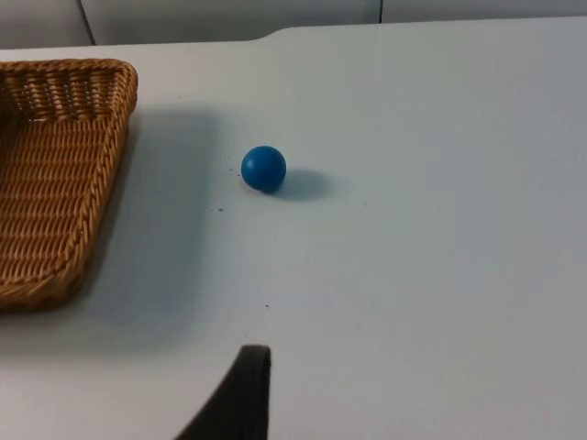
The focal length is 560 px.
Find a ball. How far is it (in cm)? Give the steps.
Position in the image: (263, 169)
Endpoints: (242, 159), (285, 176)
Size in pixels = √((285 - 242)² + (176 - 159)²) = 46 px
Physical size ≈ 4.2 cm
Distance = focal length × physical size / size in pixels = 560 × 4.2 / 46 = 51.1 cm
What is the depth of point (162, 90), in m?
0.65
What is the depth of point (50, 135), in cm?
58.6
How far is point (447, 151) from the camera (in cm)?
55.1
